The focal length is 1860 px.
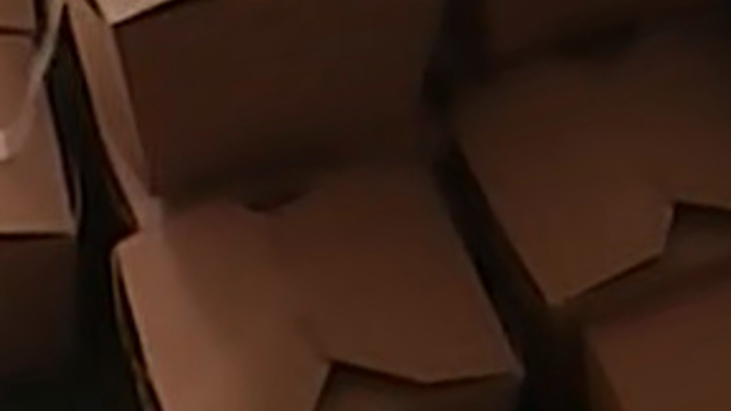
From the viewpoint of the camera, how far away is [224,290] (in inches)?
20.46

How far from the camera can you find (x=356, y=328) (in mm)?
508

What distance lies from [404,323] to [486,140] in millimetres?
86

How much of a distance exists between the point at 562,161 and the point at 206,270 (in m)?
0.125

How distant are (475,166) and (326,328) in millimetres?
94

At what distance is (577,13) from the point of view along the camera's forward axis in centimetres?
56.1

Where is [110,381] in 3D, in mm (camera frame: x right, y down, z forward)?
(-79, 55, 579)

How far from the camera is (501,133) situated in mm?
573

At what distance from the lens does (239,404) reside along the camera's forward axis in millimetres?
501

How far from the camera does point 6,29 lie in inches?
22.86

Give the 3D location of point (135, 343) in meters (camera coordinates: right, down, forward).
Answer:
(-0.064, 0.039, 0.523)

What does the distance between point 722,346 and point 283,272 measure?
127 millimetres

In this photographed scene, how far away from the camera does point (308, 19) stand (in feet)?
1.653

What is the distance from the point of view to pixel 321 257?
0.524 metres

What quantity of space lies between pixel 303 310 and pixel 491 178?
0.313 ft

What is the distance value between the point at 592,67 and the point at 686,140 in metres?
0.042

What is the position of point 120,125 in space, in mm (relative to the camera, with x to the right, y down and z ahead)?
(-68, -22, 520)

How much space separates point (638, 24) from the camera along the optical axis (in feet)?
1.876
